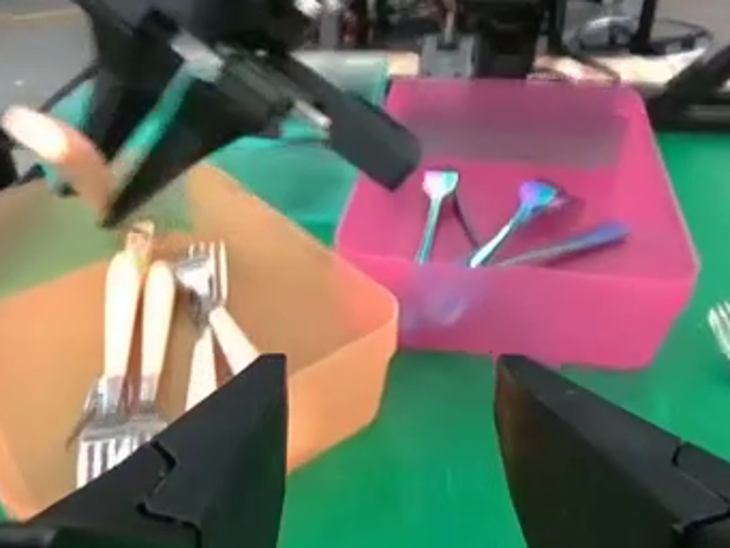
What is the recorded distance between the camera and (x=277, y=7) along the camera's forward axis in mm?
191

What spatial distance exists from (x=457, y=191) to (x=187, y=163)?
0.29m

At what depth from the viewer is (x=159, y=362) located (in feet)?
1.25

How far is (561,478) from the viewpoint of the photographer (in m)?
0.08

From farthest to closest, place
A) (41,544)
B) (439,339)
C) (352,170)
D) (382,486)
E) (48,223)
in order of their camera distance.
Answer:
(352,170) > (48,223) > (439,339) > (382,486) > (41,544)

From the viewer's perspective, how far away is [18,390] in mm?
374

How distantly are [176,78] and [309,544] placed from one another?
0.20 metres

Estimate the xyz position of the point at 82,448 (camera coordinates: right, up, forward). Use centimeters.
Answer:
(-13.8, -8.5, 33.0)

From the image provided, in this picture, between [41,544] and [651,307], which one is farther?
[651,307]

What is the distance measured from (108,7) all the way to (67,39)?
3.66 metres

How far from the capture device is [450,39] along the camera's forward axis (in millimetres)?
750

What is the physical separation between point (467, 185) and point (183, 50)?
35.3 cm

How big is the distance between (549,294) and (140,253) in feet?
0.86

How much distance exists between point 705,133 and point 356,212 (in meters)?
0.37

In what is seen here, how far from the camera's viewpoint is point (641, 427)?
0.264ft

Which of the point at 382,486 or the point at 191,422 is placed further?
the point at 382,486

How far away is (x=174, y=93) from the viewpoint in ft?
0.79

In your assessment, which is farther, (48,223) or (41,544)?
(48,223)

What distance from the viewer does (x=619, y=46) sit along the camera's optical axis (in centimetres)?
250.8

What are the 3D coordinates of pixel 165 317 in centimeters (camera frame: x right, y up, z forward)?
(-11.9, -2.6, 40.7)

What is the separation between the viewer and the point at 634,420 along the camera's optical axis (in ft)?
0.27

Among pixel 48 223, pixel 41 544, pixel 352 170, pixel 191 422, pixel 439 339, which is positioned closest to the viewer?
pixel 41 544

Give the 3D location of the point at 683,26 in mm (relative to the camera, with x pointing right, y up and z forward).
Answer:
(1350, 1053, 2993)
